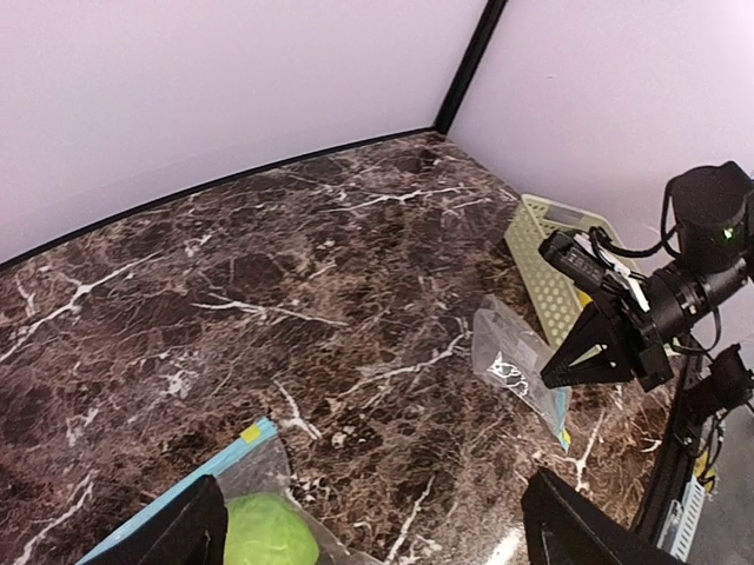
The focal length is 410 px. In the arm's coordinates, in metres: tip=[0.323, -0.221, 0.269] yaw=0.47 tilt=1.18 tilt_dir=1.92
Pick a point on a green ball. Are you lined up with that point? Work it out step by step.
Green ball: at (268, 534)
Going straight down, the gripper lands at: (294, 551)
Gap right in the picture ~ -0.018 m
Gap up in the picture ~ 0.009 m
Picture right, in the arm's axes = (cos(yaw), sin(yaw)) = (cos(0.47), sin(0.47)) = (0.892, 0.453)
Picture up, in the arm's axes = (-sin(yaw), cos(yaw)) = (-0.453, 0.892)
Move = gap right * picture right + gap up * picture up = -0.018 * (0.892, 0.453) + 0.009 * (-0.453, 0.892) = (-0.020, 0.000) m
New position = tip + move = (0.323, -0.221) + (-0.020, 0.000) = (0.303, -0.221) m
Length of the move = sqrt((-0.020)**2 + 0.000**2) = 0.02000 m
Lined up (within 0.02 m)? 0.02000 >= 0.02, so no
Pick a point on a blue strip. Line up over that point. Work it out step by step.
Blue strip: at (239, 447)
Going straight down, the gripper lands at: (294, 551)
Gap right in the picture ~ -0.044 m
Gap up in the picture ~ 0.074 m
Picture right, in the arm's axes = (cos(yaw), sin(yaw)) = (cos(0.47), sin(0.47)) = (0.892, 0.453)
Picture up, in the arm's axes = (-sin(yaw), cos(yaw)) = (-0.453, 0.892)
Move = gap right * picture right + gap up * picture up = -0.044 * (0.892, 0.453) + 0.074 * (-0.453, 0.892) = (-0.073, 0.046) m
New position = tip + move = (0.323, -0.221) + (-0.073, 0.046) = (0.250, -0.175) m
Length of the move = sqrt((-0.073)**2 + 0.046**2) = 0.086 m
Lined up already (within 0.02 m)? 0.086 >= 0.02, so no
